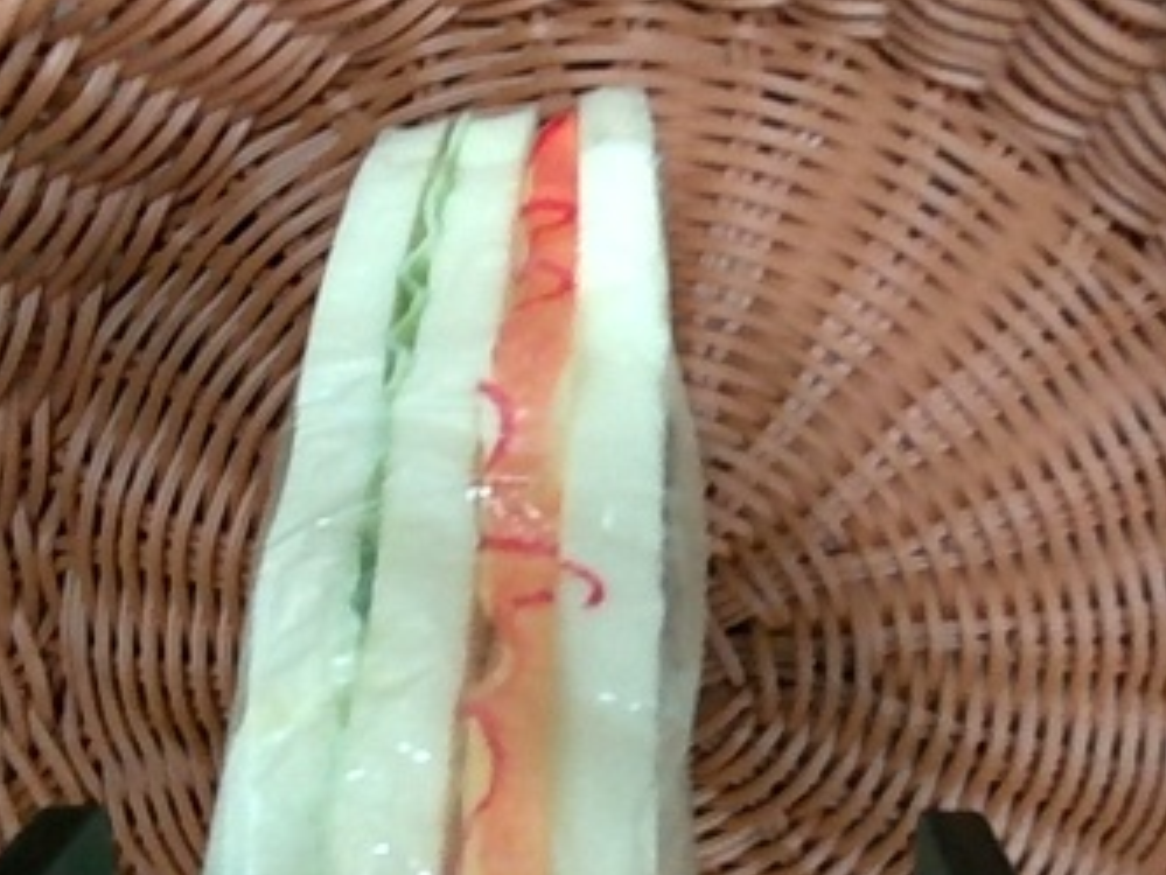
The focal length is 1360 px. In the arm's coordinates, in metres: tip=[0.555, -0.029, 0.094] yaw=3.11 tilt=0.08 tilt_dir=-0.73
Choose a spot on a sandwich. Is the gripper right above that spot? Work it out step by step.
Sandwich: at (460, 659)
Going straight down, the gripper lands at: (525, 830)
Error right in the image: about -0.006 m
Error up in the image: about 0.024 m
Image right, in the arm's axes = (cos(yaw), sin(yaw)) = (cos(3.11), sin(3.11)) = (-1.000, 0.032)
Image up, in the arm's axes = (-sin(yaw), cos(yaw)) = (-0.032, -1.000)
Move = error right * image right + error up * image up = -0.006 * (-1.000, 0.032) + 0.024 * (-0.032, -1.000) = (0.005, -0.024) m
Target = tip + move = (0.555, -0.029) + (0.005, -0.024) = (0.560, -0.053) m
Length of the move = sqrt(0.005^2 + (-0.024)^2) = 0.025 m
Lined up (within 0.02 m)? 0.025 >= 0.02, so no
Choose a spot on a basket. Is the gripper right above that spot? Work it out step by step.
Basket: at (1143, 414)
Going straight down, the gripper lands at: (525, 830)
Error right in the image: about 0.098 m
Error up in the image: about 0.040 m
Image right, in the arm's axes = (cos(yaw), sin(yaw)) = (cos(3.11), sin(3.11)) = (-1.000, 0.032)
Image up, in the arm's axes = (-sin(yaw), cos(yaw)) = (-0.032, -1.000)
Move = error right * image right + error up * image up = 0.098 * (-1.000, 0.032) + 0.040 * (-0.032, -1.000) = (-0.099, -0.037) m
Target = tip + move = (0.555, -0.029) + (-0.099, -0.037) = (0.456, -0.066) m
Length of the move = sqrt((-0.099)^2 + (-0.037)^2) = 0.106 m
Lined up (within 0.02 m)? 0.106 >= 0.02, so no
